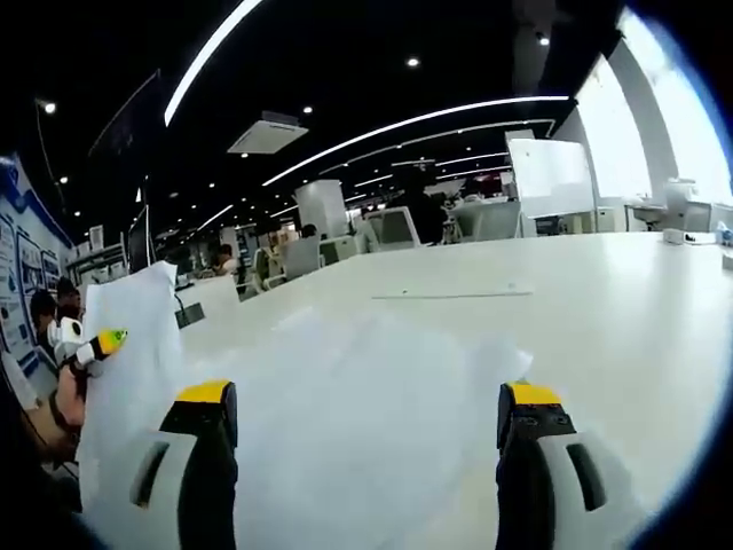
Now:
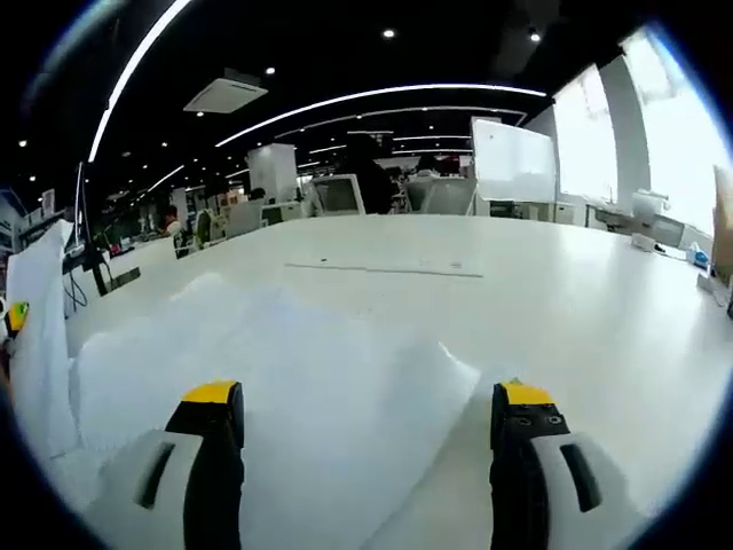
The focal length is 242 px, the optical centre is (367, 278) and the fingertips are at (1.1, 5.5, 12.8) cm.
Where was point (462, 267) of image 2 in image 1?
[515, 287]
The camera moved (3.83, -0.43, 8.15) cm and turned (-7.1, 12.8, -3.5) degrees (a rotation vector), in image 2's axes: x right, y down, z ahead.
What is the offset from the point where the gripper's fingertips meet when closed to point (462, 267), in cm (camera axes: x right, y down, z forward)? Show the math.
In image 1: (515, 287)
Lens distortion: too large to triangulate
Depth by eye ≈ 30.9 cm
Right of the camera ≈ 12.9 cm
Down from the camera ≈ -1.4 cm
From the fingertips = (right, down, depth) - fingertips = (12.9, -1.4, 30.9) - (1.1, 5.5, 12.8) = (11.8, -6.9, 18.1) cm
Between the fingers? no
